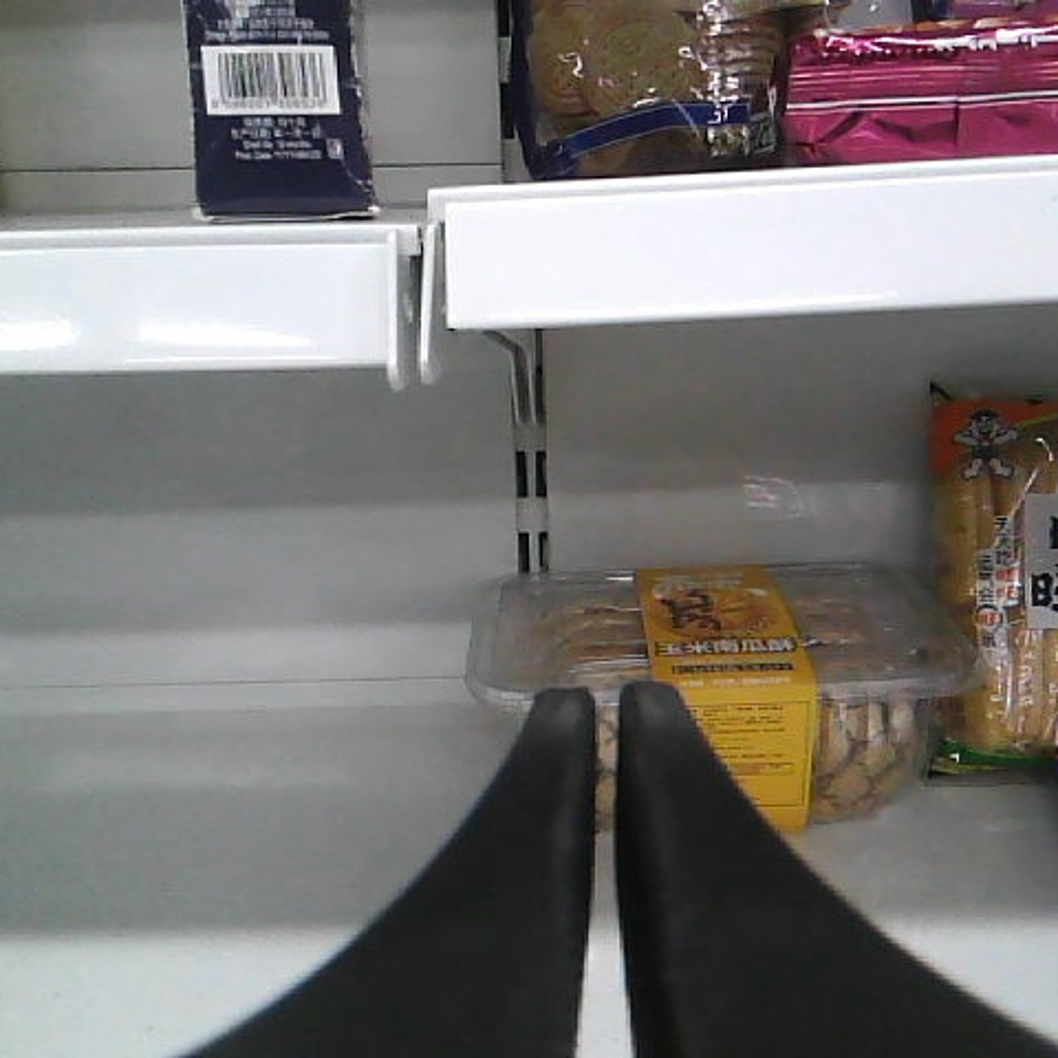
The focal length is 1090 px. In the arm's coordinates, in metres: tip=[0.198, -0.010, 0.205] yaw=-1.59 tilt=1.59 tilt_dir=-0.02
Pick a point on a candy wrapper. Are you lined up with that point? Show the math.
Candy wrapper: pixel (995, 87)
Where the gripper would land if lowered straight down: below the image
Offset right in the image: about 0.119 m
Offset up in the image: about 0.235 m
Image right, in the arm's axes = (cos(yaw), sin(yaw)) = (cos(-1.59), sin(-1.59)) = (-0.019, -1.000)
Image up, in the arm's axes = (-sin(yaw), cos(yaw)) = (1.000, -0.019)
Move = offset right * image right + offset up * image up = 0.119 * (-0.019, -1.000) + 0.235 * (1.000, -0.019) = (0.233, -0.123) m
New position = tip + move = (0.198, -0.010) + (0.233, -0.123) = (0.431, -0.133) m
Length of the move = sqrt(0.233^2 + (-0.123)^2) = 0.263 m
Lined up (within 0.02 m)? 0.263 >= 0.02, so no
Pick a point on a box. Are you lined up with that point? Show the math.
Box: pixel (882, 651)
Where the gripper would land if lowered straight down: below the image
Offset right in the image: about 0.131 m
Offset up in the image: about 0.349 m
Image right, in the arm's axes = (cos(yaw), sin(yaw)) = (cos(-1.59), sin(-1.59)) = (-0.019, -1.000)
Image up, in the arm's axes = (-sin(yaw), cos(yaw)) = (1.000, -0.019)
Move = offset right * image right + offset up * image up = 0.131 * (-0.019, -1.000) + 0.349 * (1.000, -0.019) = (0.347, -0.138) m
New position = tip + move = (0.198, -0.010) + (0.347, -0.138) = (0.545, -0.148) m
Length of the move = sqrt(0.347^2 + (-0.138)^2) = 0.373 m
Lined up (within 0.02 m)? 0.373 >= 0.02, so no
